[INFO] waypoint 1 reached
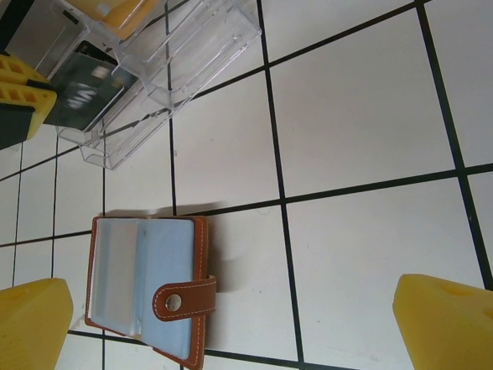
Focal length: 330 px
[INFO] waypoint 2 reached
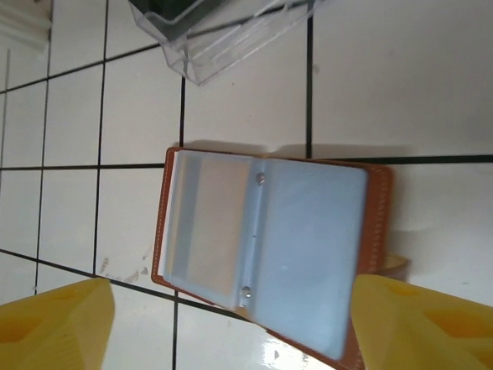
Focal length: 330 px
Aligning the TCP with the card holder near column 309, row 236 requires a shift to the right.
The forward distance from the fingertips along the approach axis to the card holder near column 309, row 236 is 78 millimetres.
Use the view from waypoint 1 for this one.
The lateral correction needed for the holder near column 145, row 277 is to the left.
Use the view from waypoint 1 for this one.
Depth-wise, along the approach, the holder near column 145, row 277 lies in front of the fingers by 132 millimetres.
